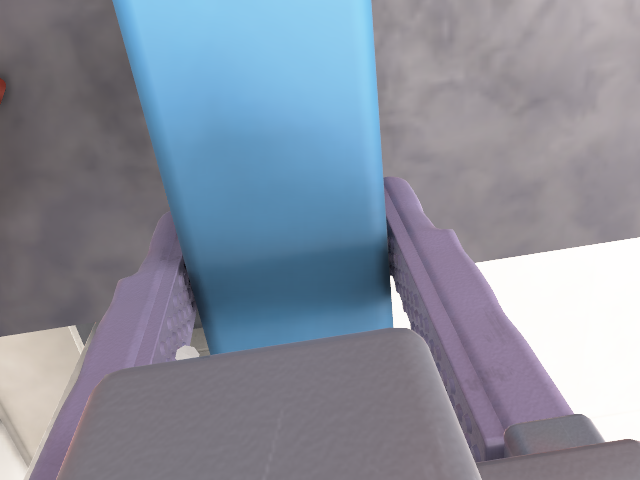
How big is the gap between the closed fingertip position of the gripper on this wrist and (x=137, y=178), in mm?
230

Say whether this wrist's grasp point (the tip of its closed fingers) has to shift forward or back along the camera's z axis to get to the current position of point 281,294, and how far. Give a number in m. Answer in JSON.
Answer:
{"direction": "back", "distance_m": 0.035}

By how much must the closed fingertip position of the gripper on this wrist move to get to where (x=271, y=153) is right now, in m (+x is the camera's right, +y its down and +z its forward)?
(0.000, -0.012, -0.052)

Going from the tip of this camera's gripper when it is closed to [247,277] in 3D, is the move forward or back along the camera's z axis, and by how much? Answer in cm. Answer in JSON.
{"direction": "back", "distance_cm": 3.8}

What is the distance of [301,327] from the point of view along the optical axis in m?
0.139

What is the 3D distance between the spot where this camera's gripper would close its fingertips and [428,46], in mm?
223

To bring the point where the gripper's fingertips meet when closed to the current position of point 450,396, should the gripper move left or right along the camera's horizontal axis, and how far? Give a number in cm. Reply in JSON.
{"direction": "right", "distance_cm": 3.3}

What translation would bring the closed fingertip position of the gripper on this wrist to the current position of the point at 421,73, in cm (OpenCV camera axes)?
(7.5, -10.0, 18.2)

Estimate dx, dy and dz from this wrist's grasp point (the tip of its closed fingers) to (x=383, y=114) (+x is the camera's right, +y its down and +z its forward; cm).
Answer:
(5.2, -7.6, 19.2)

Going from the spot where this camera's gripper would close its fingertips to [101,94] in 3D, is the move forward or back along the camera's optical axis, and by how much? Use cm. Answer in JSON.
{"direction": "forward", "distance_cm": 17.1}

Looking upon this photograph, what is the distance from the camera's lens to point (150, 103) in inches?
4.34

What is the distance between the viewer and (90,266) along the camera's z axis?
0.394 meters

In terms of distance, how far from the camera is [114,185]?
36.7 centimetres

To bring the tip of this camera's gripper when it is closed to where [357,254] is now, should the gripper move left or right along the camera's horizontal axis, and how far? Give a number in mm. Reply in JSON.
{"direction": "right", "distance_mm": 19}

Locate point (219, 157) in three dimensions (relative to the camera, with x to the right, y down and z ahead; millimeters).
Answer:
(-21, -18, 116)

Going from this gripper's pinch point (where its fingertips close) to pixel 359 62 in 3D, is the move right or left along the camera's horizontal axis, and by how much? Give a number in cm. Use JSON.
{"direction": "right", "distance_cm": 1.8}

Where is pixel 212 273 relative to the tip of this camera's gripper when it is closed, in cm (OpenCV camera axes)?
(-1.5, 1.5, -3.9)

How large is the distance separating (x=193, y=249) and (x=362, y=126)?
4.8 cm

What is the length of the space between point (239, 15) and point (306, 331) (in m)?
0.076

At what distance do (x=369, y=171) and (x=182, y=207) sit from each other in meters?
0.042
